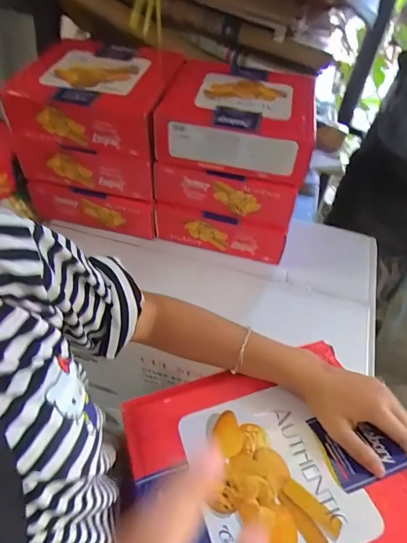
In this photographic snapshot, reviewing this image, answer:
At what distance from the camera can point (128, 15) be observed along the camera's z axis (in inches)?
32.77

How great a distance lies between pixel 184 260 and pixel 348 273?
0.34 meters

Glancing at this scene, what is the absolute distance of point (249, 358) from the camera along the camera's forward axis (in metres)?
0.45

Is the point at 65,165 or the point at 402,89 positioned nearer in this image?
the point at 65,165

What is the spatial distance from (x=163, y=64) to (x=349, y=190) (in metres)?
0.82

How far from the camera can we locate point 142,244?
0.83m

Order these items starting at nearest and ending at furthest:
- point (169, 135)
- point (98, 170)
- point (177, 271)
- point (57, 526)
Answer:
point (57, 526), point (169, 135), point (98, 170), point (177, 271)

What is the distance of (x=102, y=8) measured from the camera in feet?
2.75

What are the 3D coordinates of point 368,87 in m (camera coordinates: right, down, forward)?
(0.756, -0.841, 1.787)

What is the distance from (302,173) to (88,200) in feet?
1.39

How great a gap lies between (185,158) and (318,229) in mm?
360

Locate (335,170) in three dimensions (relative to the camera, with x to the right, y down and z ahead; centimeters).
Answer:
(35.8, -27.3, 104.6)

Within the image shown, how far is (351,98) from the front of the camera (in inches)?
46.15

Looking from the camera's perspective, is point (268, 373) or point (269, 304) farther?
point (269, 304)

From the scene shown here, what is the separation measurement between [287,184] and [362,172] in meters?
0.69

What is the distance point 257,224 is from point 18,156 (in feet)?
1.60

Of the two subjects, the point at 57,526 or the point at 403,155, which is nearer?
the point at 57,526

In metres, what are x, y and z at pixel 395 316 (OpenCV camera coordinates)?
(0.731, 0.173, 1.425)

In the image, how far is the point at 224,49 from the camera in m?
0.91

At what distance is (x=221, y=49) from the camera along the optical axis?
910mm

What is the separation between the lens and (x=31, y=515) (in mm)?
240

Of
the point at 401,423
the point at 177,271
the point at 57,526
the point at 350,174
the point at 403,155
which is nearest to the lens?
the point at 57,526

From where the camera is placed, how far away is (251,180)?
2.301ft
